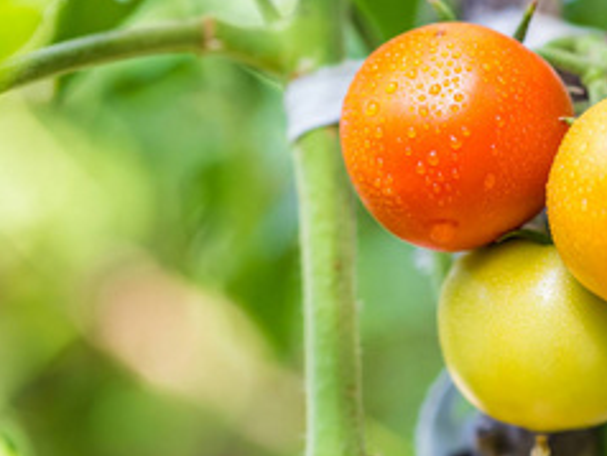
Q: How wide does the hand have to open to take the orange tomato seen at [452, 133]? I need it in millimeters. Return JSON.
A: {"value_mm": 55}
Q: Find the distance between the cluster of tomato seen at [603, 202] and the camera. I need it in millimeters. Return JSON.
A: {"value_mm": 365}
Q: how far away is the orange tomato seen at [452, 133] from the camera in this shot
I need it in millimeters. Return JSON.
A: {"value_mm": 380}
